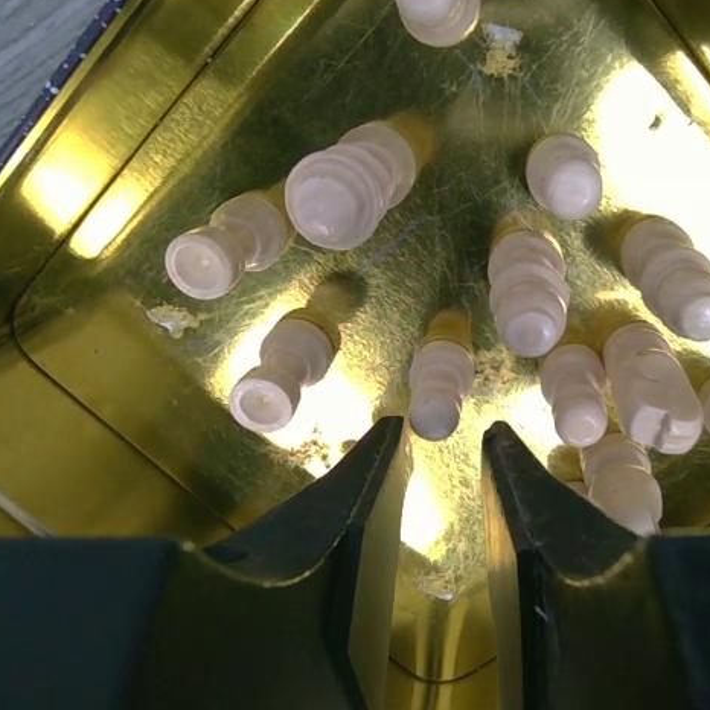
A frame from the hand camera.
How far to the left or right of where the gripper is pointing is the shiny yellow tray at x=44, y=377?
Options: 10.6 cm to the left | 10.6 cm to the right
10.6 cm to the left
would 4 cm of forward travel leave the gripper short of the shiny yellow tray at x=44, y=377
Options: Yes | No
No
